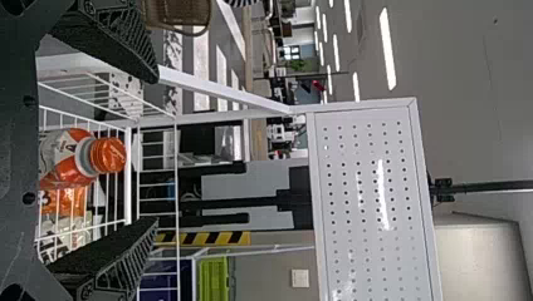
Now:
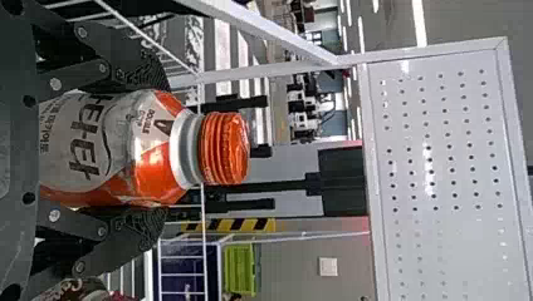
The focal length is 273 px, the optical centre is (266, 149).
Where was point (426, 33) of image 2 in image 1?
[393, 55]
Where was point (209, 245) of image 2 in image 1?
[183, 259]
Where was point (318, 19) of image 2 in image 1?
[296, 34]
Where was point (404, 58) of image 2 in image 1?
[342, 110]
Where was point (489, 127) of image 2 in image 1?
[404, 166]
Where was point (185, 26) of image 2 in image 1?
[164, 42]
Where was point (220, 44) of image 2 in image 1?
[199, 59]
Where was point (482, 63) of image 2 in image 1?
[398, 116]
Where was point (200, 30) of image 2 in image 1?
[179, 46]
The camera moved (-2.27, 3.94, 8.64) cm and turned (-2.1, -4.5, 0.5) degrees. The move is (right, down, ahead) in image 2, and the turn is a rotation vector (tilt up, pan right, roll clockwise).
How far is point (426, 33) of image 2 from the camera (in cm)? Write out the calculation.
Same point in image 1: (393, 55)
Lens distortion: small
Without the rotation = (393, 55) rotated by (2.1, 4.5, -0.5) degrees = (421, 38)
Disparity in x = 421 - 426 = -5 px, too small to triangulate
Estimated depth: about 345.4 cm
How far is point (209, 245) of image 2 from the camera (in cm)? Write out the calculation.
Same point in image 1: (183, 259)
Lens distortion: small
Without the rotation = (183, 259) rotated by (2.1, 4.5, -0.5) degrees = (208, 246)
Disparity in x = 208 - 209 = -1 px, too small to triangulate
Estimated depth: about 176.2 cm
